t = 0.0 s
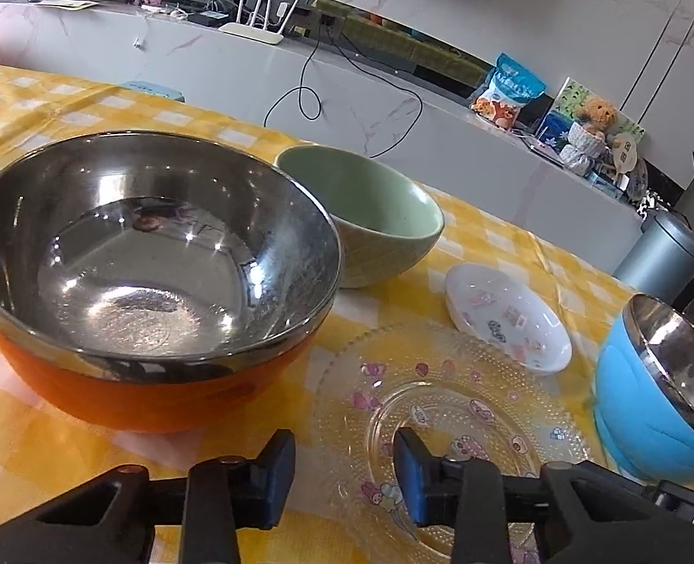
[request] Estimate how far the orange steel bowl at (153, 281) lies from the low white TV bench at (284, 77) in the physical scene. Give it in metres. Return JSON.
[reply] {"result_m": 1.3}
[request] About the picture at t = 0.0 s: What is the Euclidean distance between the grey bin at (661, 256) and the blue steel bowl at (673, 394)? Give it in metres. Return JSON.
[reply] {"result_m": 1.4}
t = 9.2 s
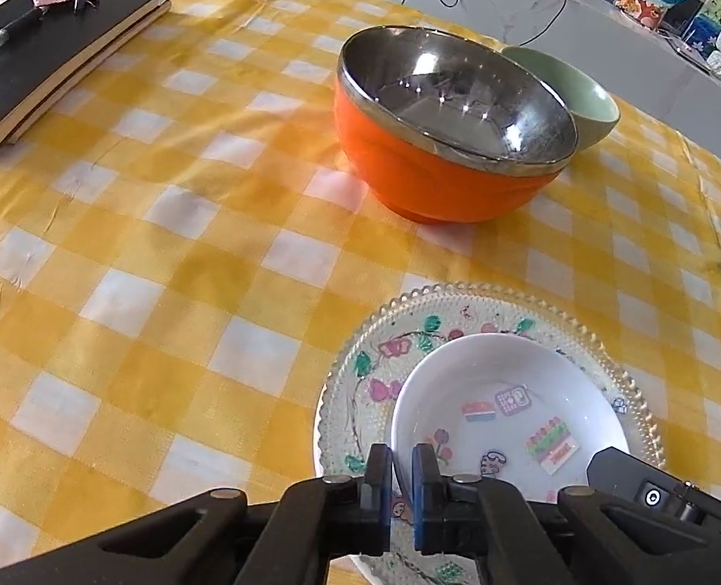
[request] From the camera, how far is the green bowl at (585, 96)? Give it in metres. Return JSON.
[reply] {"result_m": 0.3}
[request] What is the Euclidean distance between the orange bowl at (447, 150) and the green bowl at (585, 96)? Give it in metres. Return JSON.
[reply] {"result_m": 0.2}
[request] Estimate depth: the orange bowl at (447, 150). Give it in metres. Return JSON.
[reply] {"result_m": 0.2}
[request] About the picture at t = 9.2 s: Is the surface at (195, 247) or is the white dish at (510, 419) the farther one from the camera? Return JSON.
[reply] {"result": "surface at (195, 247)"}
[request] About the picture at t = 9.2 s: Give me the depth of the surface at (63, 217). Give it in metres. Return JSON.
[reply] {"result_m": 0.2}
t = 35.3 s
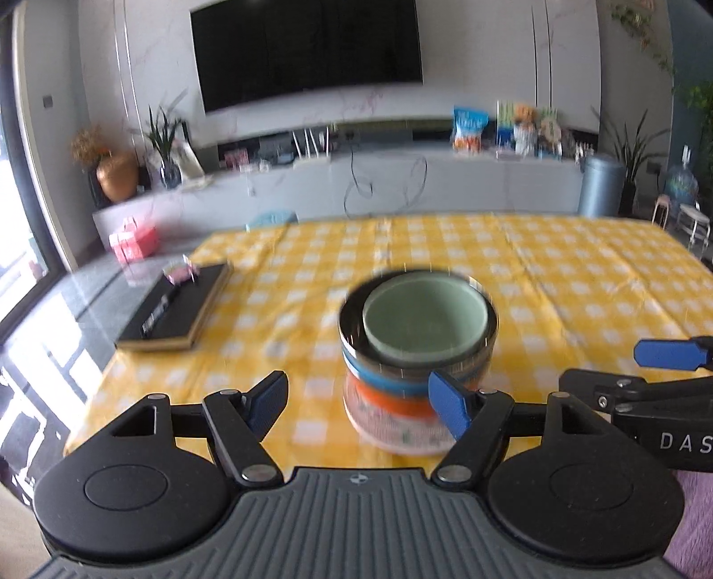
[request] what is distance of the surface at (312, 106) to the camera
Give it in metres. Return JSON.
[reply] {"result_m": 1.6}
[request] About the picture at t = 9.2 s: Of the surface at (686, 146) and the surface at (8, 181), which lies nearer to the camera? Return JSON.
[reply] {"result": "surface at (8, 181)"}
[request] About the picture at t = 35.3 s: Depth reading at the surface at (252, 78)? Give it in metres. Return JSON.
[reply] {"result_m": 1.4}
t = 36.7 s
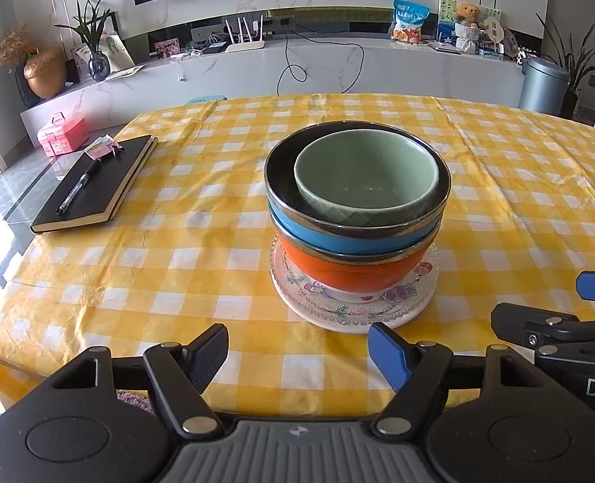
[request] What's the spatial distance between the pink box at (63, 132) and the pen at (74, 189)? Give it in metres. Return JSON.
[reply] {"result_m": 1.5}
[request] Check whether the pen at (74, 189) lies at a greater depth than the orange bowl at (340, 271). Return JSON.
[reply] {"result": true}
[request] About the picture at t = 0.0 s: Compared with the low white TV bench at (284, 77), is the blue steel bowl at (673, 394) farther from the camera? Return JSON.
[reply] {"result": false}
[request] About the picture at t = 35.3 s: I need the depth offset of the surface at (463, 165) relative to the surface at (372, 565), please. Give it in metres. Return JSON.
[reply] {"result_m": 1.5}
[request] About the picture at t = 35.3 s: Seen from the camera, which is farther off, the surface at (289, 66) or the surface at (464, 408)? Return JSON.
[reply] {"result": "surface at (289, 66)"}
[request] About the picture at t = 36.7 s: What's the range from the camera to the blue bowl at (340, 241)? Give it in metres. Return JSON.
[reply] {"result_m": 0.2}
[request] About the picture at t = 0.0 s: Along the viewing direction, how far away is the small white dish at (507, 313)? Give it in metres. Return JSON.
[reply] {"result_m": 0.3}
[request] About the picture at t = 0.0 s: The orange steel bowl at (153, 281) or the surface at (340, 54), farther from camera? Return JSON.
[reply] {"result": "surface at (340, 54)"}
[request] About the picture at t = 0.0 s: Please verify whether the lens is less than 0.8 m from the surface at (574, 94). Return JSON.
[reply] {"result": false}
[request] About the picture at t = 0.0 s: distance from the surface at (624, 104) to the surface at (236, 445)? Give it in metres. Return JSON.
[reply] {"result_m": 1.8}
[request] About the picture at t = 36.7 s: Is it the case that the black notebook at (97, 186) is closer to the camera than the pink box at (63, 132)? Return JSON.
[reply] {"result": true}
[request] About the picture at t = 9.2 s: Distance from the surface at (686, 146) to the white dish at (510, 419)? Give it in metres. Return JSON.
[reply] {"result_m": 0.5}
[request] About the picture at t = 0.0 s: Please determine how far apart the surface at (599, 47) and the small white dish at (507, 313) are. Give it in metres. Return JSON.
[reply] {"result_m": 1.6}
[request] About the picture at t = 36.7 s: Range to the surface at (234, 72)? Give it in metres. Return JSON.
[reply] {"result_m": 1.5}
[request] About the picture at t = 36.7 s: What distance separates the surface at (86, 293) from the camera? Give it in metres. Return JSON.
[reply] {"result_m": 0.3}
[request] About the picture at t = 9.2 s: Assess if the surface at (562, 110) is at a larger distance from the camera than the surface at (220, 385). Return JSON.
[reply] {"result": true}
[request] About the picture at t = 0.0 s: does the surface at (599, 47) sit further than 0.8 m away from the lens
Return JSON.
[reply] {"result": true}
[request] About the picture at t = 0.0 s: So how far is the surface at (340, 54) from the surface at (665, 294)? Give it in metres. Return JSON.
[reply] {"result_m": 1.3}
